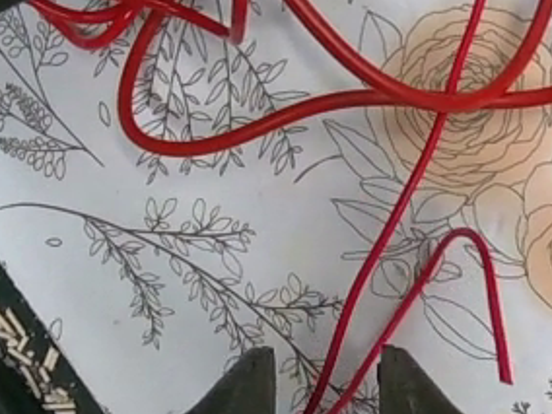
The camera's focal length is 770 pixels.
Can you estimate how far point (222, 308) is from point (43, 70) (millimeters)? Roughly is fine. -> 71 mm
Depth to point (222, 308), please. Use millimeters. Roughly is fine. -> 178 mm
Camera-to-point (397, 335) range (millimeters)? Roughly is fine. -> 166 mm
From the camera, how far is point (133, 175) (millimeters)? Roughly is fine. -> 183 mm
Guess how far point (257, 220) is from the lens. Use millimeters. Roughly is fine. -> 174 mm
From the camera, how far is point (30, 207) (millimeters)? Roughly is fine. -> 191 mm
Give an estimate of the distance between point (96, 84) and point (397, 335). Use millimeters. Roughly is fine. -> 91 mm
